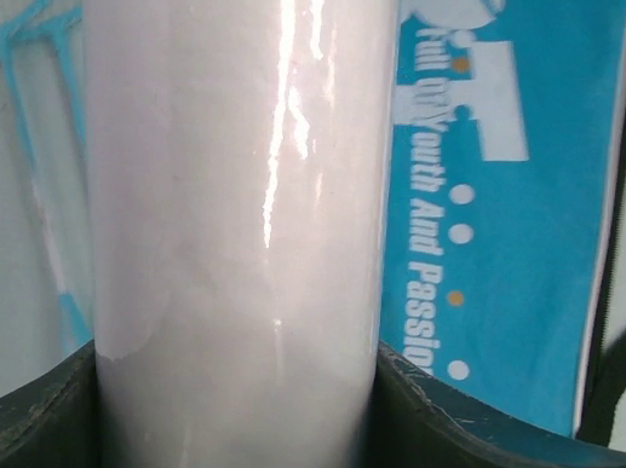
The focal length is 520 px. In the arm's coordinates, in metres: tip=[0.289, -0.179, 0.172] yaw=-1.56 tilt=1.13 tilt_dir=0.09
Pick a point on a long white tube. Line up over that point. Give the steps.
Long white tube: pixel (242, 76)
Spot straight below the gripper: (238, 343)
Gap right in the image ~ 0.014 m
Gap up in the image ~ 0.031 m
Image right, in the arm's axes = (cos(yaw), sin(yaw)) = (cos(-1.56), sin(-1.56)) = (0.011, -1.000)
Image up, in the arm's axes = (-sin(yaw), cos(yaw)) = (1.000, 0.011)
Move = gap right * image right + gap up * image up = 0.014 * (0.011, -1.000) + 0.031 * (1.000, 0.011) = (0.031, -0.014) m
New position = tip + move = (0.289, -0.179) + (0.031, -0.014) = (0.320, -0.193) m
Length of the move = sqrt(0.031**2 + (-0.014)**2) = 0.034 m
Lined up before the move (within 0.02 m)? 0.034 >= 0.02, so no
